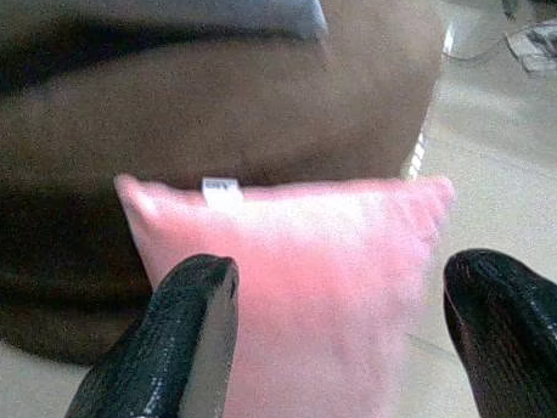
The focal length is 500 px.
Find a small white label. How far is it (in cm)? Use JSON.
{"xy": [223, 193], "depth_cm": 41.5}
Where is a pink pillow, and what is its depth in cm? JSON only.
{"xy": [333, 256], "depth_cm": 40.8}
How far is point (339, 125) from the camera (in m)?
0.525
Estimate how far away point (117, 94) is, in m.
0.446
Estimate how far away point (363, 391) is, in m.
0.479
